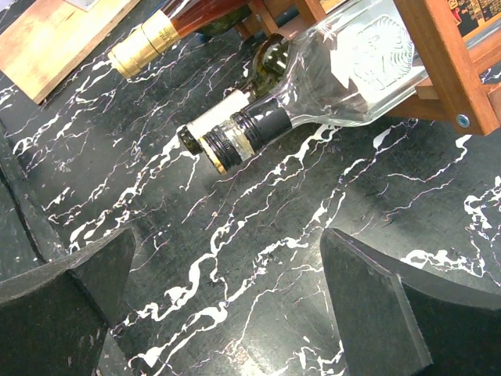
Input: how much further does the gripper need to advance to be level with the rack at pixel (x=466, y=102)
(in centimeters)
Output: About 5.4 cm
Input: how much further does the gripper need to advance to be level with the wine bottle at pixel (x=194, y=17)
(in centimeters)
Output: About 22.4 cm
Input: How far is the rack at pixel (x=466, y=102) displaced sideways from the gripper fingers, in centimeters?
Output: Right 11.6 cm
